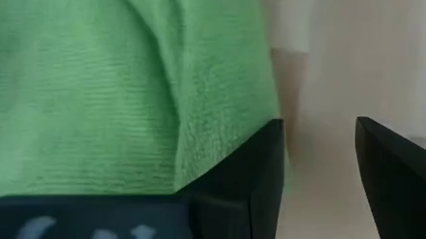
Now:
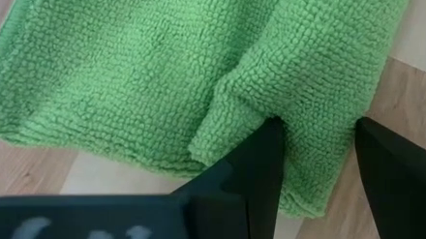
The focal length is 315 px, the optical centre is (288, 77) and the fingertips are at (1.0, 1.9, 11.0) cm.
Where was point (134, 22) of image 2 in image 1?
[21, 102]
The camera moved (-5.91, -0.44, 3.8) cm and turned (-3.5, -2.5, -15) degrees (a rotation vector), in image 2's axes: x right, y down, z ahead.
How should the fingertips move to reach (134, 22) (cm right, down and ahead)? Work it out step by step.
Same point in image 1: (21, 102)
Lens distortion: small
Without the rotation = (21, 102) rotated by (3.5, 2.5, 15) degrees = (48, 16)
Parallax in x = 48 − 134 = -86 px
Pixels from centre = 48 − 288 = -240 px
Depth = (focal length × move right − pixels from centre × move ahead) / parallax = (315 × (-5.91) − (-240) × 3.8) / (-86) = (-1861.65 − (-912)) / (-86) = -949.65 / (-86) = 11.0 cm
Right of the camera = (x − centre x) × depth / focal length = (134 − 288) × 11.0 / 315 = -5.4 cm
Down from the camera = (y − centre y) × depth / focal length = (22 − 77) × 11.0 / 315 = -1.9 cm
Offset = (right, down, depth) − fingertips = (-5.4, -1.9, 11.0) − (1.0, 1.9, 11.0) = (-6.4, -3.8, 0.0) cm
Between the fingers? no
